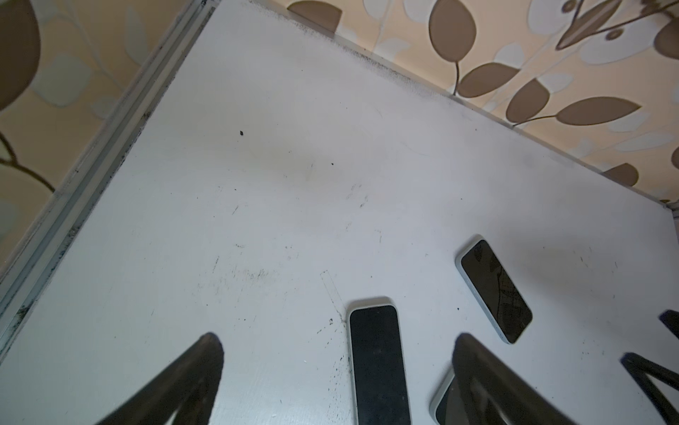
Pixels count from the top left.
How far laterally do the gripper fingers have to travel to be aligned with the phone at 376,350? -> right: 5.1 centimetres
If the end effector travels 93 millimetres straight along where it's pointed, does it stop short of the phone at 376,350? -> yes
